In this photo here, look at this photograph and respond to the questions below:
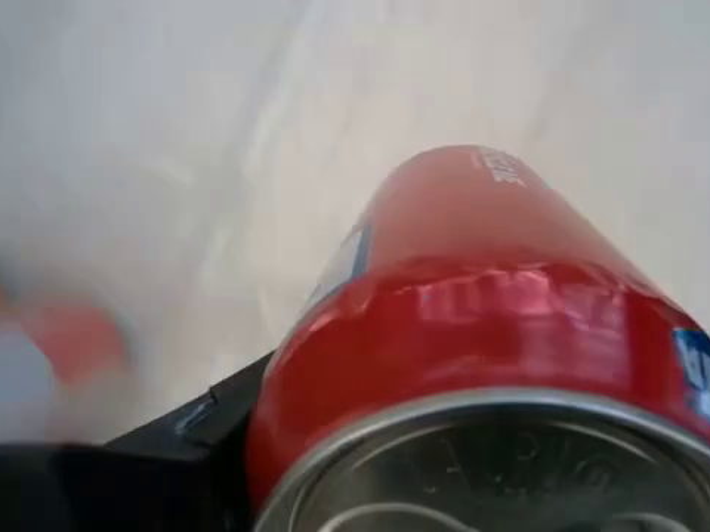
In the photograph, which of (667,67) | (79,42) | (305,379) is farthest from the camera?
(79,42)

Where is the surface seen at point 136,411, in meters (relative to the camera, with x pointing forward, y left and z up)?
(0.280, 0.122, -0.082)

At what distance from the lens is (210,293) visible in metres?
0.268

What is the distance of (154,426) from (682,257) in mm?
263

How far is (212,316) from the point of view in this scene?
26.9cm

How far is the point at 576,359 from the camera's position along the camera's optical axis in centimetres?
4.8

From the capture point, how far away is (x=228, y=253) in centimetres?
26.5

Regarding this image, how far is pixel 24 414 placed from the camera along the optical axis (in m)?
0.201

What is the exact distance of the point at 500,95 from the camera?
0.239 metres

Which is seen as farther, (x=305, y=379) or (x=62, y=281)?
(x=62, y=281)

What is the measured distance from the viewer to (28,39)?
0.871 feet

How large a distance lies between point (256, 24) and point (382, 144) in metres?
0.088

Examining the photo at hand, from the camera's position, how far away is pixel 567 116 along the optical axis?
23.6 cm

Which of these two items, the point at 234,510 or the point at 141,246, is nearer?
the point at 234,510

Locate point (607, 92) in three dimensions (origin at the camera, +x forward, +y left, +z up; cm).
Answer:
(23.2, -12.9, 8.9)

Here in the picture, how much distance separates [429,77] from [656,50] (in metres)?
0.115

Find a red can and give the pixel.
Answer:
(481, 319)

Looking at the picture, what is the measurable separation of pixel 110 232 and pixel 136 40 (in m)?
0.101
